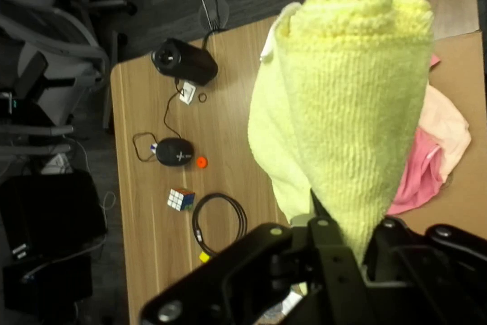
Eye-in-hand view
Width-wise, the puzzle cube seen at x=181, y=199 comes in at 0.08 m.
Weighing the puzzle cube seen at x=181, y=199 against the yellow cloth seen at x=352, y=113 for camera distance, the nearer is the yellow cloth.
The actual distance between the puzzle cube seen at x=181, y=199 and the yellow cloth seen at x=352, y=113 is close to 1.03 m.
